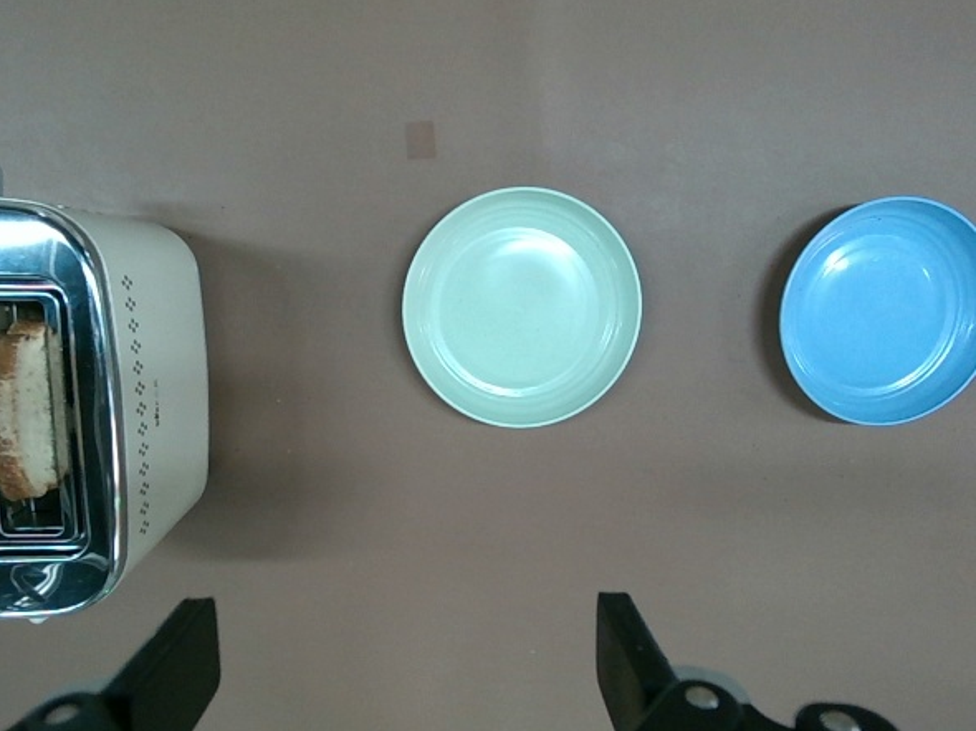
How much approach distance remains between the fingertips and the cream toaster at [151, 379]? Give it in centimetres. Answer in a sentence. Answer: Only counting the approach direction, the cream toaster at [151, 379] is forward of the fingertip plane by 25.8 cm.
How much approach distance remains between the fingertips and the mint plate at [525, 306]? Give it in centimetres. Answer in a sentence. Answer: Only counting the approach direction, the mint plate at [525, 306] is forward of the fingertip plane by 39.2 cm.
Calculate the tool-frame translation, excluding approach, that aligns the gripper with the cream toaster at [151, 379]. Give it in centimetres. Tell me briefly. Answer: Shift 18.8 cm to the left and 3.2 cm up.
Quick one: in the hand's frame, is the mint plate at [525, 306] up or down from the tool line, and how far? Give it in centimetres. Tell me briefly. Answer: Move the gripper 8.0 cm up.
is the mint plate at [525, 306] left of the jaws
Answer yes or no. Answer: no
